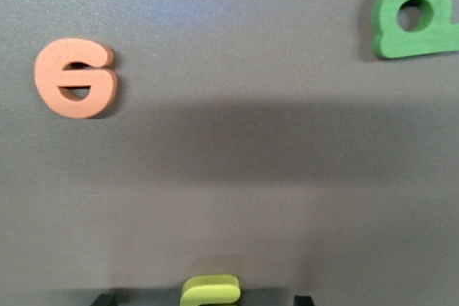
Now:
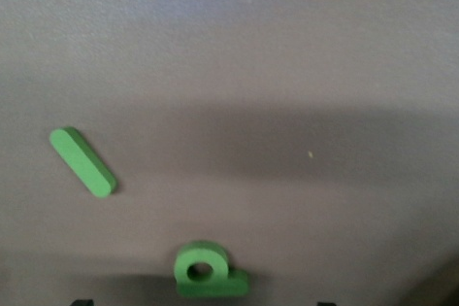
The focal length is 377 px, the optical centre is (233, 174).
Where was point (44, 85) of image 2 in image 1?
out of view
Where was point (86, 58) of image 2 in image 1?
out of view
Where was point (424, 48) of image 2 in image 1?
out of view
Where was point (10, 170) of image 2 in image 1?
out of view
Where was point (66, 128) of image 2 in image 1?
out of view
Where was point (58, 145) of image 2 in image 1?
out of view
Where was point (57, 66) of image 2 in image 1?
out of view
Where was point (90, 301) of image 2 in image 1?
on the gripper
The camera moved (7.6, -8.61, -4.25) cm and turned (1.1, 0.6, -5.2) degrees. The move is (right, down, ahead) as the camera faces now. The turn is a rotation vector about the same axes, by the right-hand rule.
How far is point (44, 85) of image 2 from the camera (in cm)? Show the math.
In image 1: out of view, so can't triangulate
Estimated depth ≈ 14.9 cm
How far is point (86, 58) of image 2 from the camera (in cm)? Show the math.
In image 1: out of view, so can't triangulate
Estimated depth ≈ 14.7 cm
